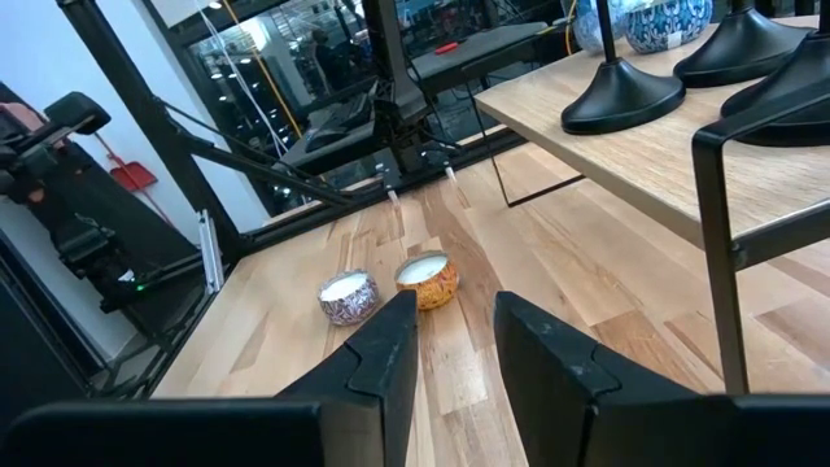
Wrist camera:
**Question:** what's the forward distance to the shelf leg near (723, 247) from the fingertips along the gripper's pointing direction
**Answer:** 2.3cm

**Question:** how far is the shelf leg near (723, 247) off the gripper line vertically in the hand cam
**Answer:** up by 0.7cm

**Question:** How much do the fingers need to go left or right to get in line with the shelf leg near (723, 247)?
**Answer:** right by 8.1cm

